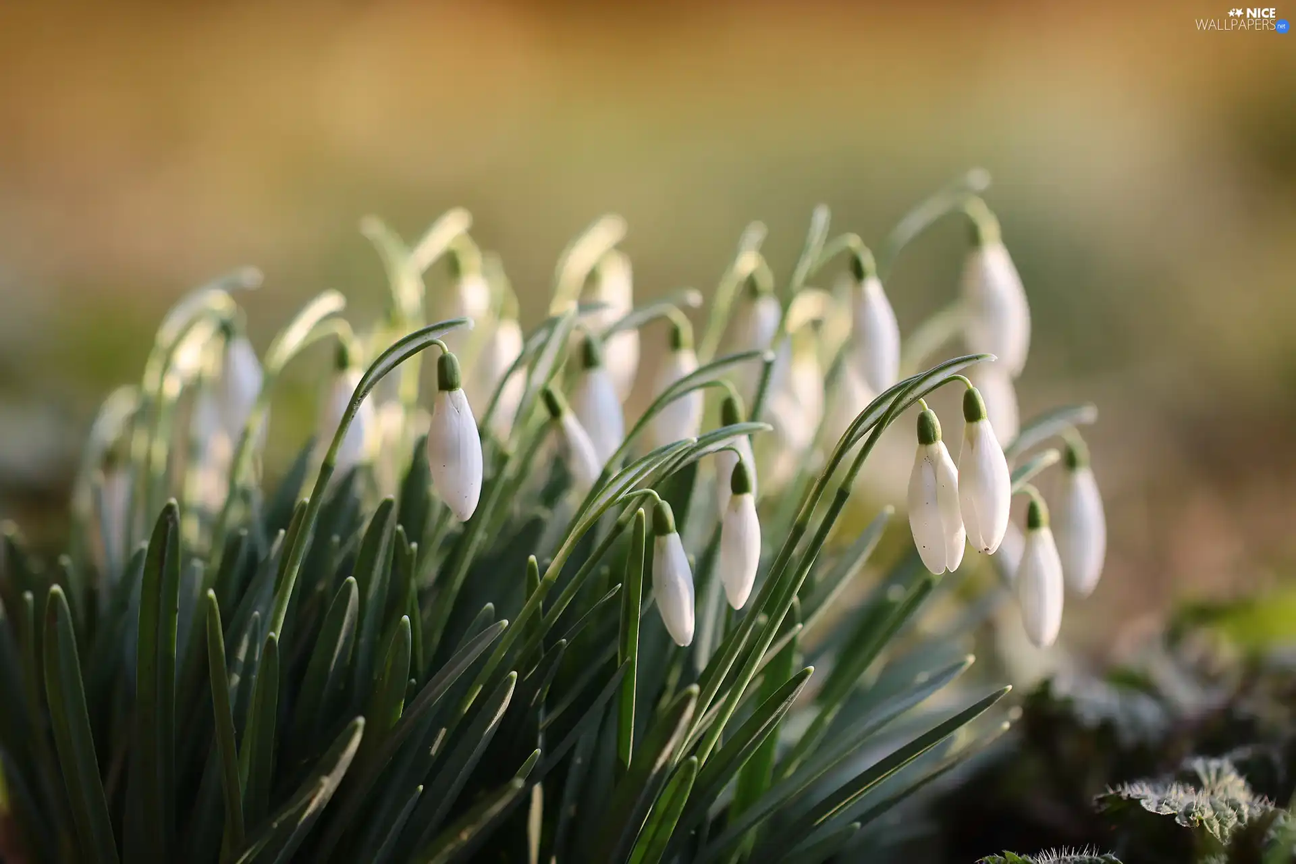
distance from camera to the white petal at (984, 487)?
25.2 cm
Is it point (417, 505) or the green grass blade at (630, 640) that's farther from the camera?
point (417, 505)
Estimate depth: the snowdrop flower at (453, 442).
25.2 cm
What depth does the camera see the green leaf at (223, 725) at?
24.5 cm
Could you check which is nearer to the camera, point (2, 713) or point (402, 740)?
point (402, 740)
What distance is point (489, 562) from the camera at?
29.8 cm
